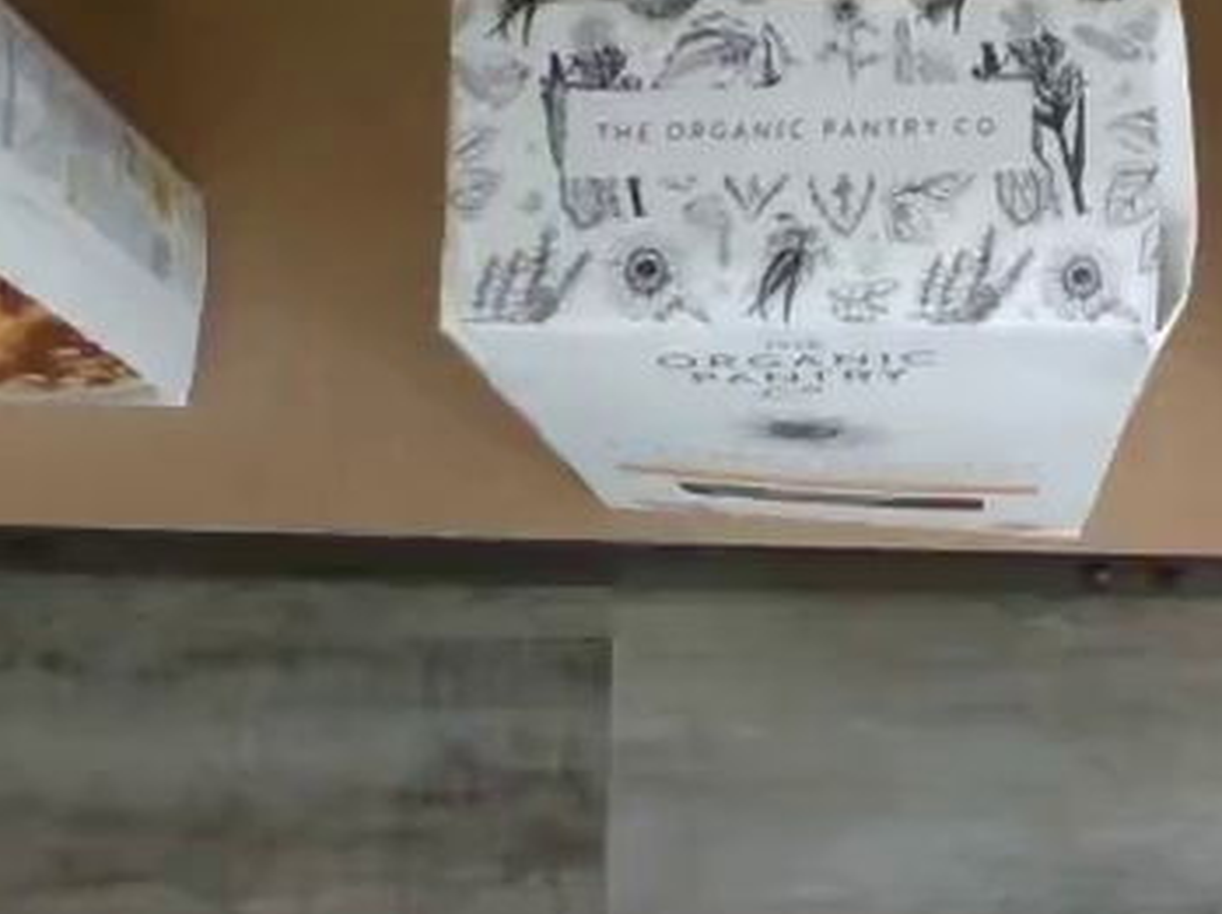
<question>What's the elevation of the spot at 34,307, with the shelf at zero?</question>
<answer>It's 0.091 m up.</answer>
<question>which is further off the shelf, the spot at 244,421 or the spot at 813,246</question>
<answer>It's the spot at 813,246.</answer>
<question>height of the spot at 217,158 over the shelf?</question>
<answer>Its height is 0.000 m.</answer>
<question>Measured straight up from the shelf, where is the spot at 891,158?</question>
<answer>Its height is 0.189 m.</answer>
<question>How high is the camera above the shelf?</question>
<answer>It's 0.520 m up.</answer>
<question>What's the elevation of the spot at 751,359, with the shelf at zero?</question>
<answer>It's 0.165 m up.</answer>
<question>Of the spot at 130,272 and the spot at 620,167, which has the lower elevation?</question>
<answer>The spot at 130,272 is lower.</answer>
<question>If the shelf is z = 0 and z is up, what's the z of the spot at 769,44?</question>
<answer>Its height is 0.189 m.</answer>
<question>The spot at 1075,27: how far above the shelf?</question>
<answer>It's 0.193 m up.</answer>
